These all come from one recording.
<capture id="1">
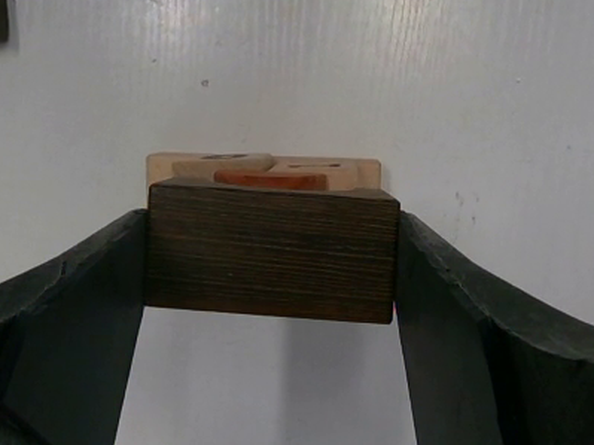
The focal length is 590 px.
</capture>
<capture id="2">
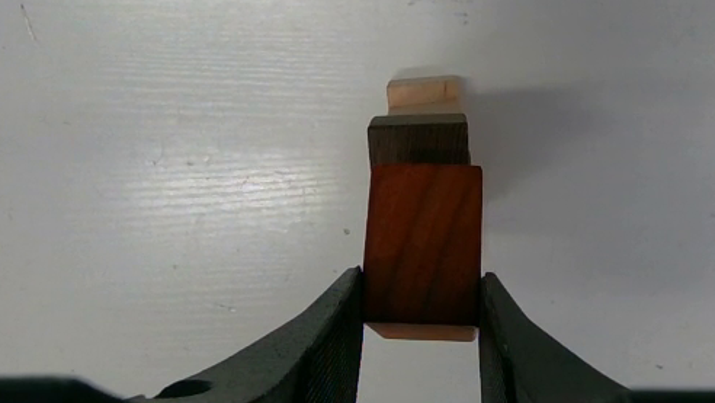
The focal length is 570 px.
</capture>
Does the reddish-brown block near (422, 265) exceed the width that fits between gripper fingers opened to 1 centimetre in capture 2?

yes

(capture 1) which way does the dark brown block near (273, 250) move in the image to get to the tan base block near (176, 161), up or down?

up

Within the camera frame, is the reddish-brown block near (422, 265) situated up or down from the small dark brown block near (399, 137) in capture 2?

down

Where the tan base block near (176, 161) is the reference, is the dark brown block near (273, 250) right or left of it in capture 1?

right

